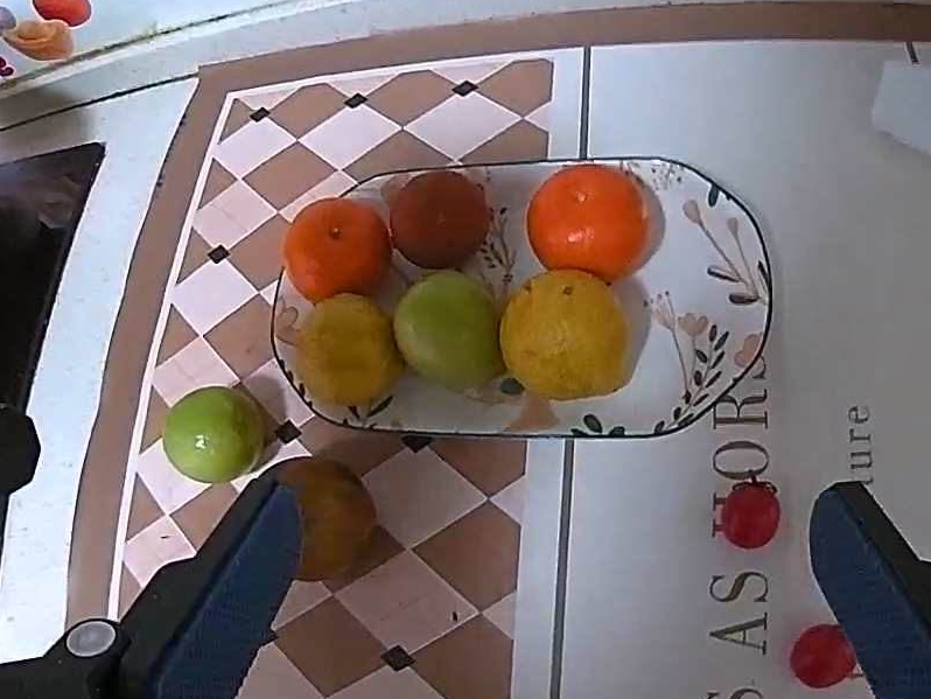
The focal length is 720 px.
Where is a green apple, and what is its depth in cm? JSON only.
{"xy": [443, 319], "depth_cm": 35.3}
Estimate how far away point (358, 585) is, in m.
0.361
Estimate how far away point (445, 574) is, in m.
0.357
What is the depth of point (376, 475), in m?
0.386
